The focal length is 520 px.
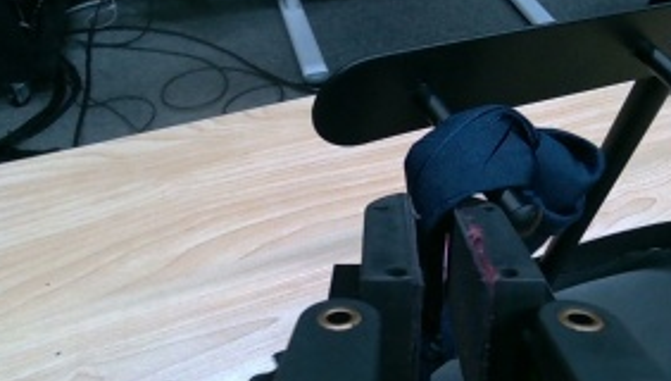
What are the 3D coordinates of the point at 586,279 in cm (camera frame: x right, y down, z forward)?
(14.7, 5.2, 28.8)

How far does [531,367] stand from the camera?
7.1 centimetres

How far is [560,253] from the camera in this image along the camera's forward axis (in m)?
0.239

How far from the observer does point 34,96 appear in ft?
4.536

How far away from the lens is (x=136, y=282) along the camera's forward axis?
0.306 meters

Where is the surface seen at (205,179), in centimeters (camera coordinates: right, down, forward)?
(-8.6, -0.7, 35.4)

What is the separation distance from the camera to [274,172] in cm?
35.6

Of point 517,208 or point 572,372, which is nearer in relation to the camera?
point 572,372

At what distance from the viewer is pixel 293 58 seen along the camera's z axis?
4.792ft

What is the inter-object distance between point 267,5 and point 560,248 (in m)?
1.555

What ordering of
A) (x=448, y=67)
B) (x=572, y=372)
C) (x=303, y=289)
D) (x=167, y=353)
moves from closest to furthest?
1. (x=572, y=372)
2. (x=448, y=67)
3. (x=167, y=353)
4. (x=303, y=289)

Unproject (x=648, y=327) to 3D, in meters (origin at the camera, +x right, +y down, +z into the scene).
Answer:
(0.174, 0.076, 0.269)

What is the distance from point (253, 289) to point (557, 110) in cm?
26.4

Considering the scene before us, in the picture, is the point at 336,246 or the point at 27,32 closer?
the point at 336,246

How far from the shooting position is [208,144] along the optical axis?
14.81 inches

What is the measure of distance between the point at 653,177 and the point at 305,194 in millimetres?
241

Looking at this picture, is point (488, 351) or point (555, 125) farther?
point (555, 125)

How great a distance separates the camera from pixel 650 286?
0.935 feet

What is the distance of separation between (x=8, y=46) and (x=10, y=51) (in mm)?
13

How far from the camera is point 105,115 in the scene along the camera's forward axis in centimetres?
133.2

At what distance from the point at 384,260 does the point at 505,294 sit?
19 mm

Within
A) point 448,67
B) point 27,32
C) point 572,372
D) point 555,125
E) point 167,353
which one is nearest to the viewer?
point 572,372

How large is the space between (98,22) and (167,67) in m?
0.325
